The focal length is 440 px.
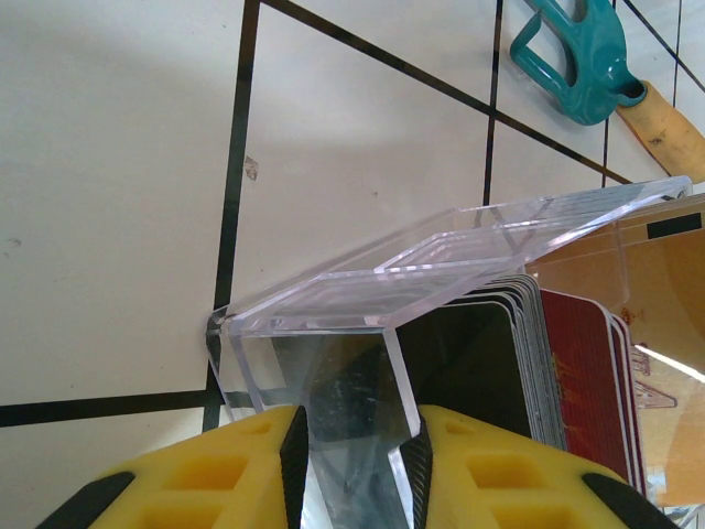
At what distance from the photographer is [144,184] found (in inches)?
3.66

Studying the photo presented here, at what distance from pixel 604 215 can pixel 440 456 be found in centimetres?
7.5

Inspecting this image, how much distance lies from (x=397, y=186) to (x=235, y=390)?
7.7cm

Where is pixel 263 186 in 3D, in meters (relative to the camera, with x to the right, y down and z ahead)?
(-0.022, -0.020, 0.110)

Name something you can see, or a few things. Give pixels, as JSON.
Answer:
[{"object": "clear tray", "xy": [441, 254]}]

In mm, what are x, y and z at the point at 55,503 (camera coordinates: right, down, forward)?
(-58, 46, 84)

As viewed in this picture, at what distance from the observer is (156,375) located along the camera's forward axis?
9.5 cm

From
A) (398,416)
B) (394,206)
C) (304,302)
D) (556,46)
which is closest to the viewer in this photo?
(398,416)

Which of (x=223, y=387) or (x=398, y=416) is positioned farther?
(x=223, y=387)

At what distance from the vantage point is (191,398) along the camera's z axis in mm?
100

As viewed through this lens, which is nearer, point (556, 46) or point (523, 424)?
point (523, 424)

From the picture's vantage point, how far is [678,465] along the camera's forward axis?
12.7cm

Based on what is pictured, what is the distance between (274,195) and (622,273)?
0.312 ft

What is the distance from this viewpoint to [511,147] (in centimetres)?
17.5

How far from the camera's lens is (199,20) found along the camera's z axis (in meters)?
0.099

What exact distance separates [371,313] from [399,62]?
0.304ft

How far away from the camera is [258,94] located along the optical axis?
0.356ft

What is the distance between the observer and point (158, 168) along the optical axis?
0.310 feet
